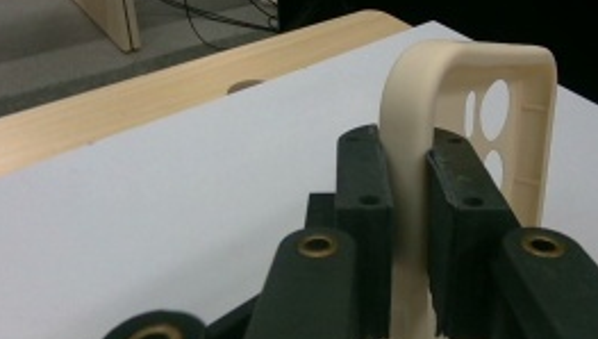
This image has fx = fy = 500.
distance from camera to point <108, 5>?

~1.741 m

1 m — is point <267, 42> closer than that to the camera? Yes or no?

Yes

For this image, is the camera closer to point <401, 30> or not, when compared with point <255, 37>? Yes or no?

Yes

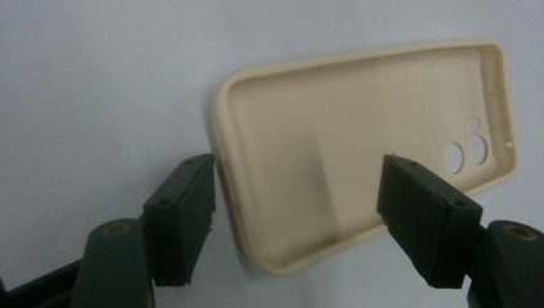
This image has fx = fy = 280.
distance from camera to the phone case at <359, 128>?

~0.140 m

0.25 m — is point <246, 113> closer than that to the camera? Yes or no?

Yes

For this image, is the camera closer to point <150, 132> or not, when compared with point <440, 234>? Yes or no?

No

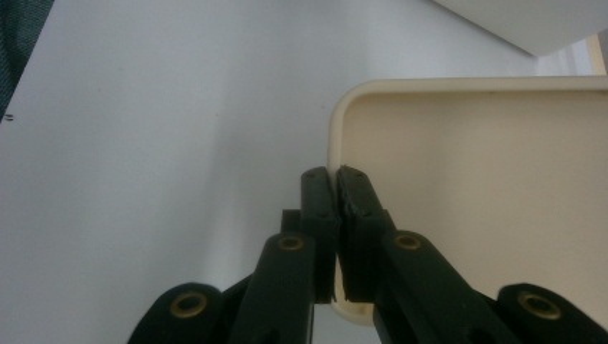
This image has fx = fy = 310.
distance from camera to point <568, 255>?

~0.108 m

0.2 m — is the case at <465, 178> closer than that to the camera? Yes or no?

Yes

For this image, is the camera closer to point <511, 189> or not, when compared with point <62, 255>? Yes or no?

Yes

